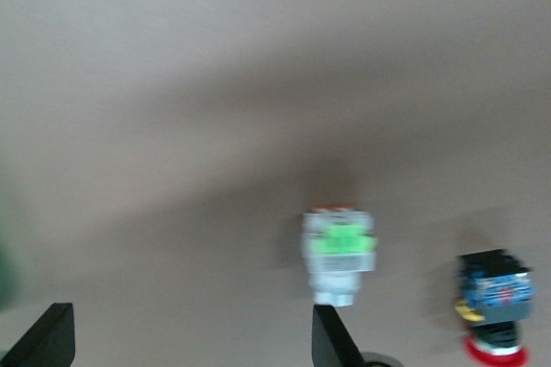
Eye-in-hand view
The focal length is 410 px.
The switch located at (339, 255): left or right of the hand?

right

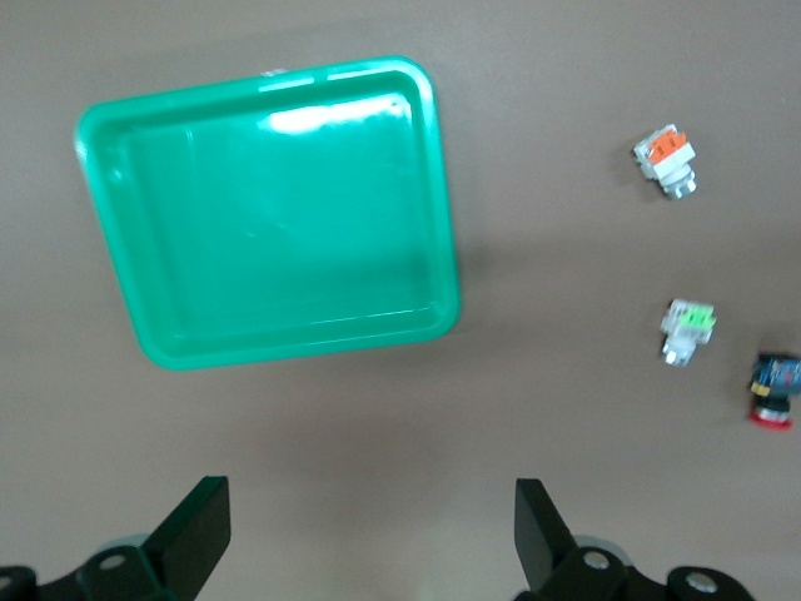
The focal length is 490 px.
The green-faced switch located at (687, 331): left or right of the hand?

right

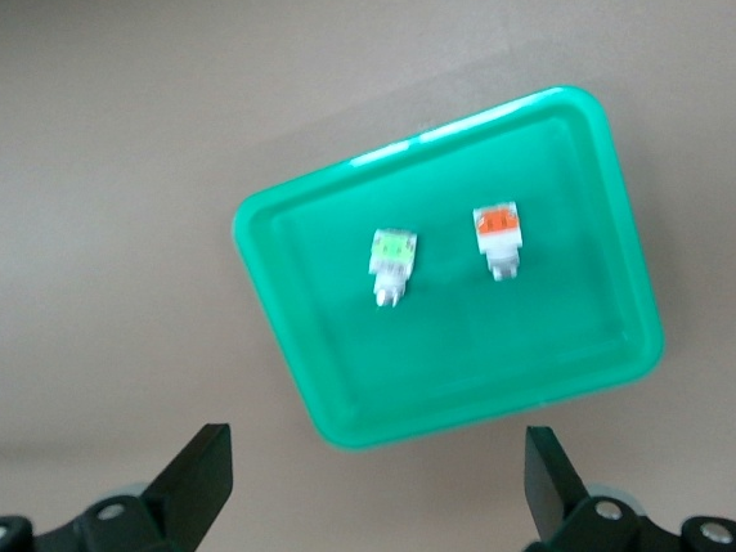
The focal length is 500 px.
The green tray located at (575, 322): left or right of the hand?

right

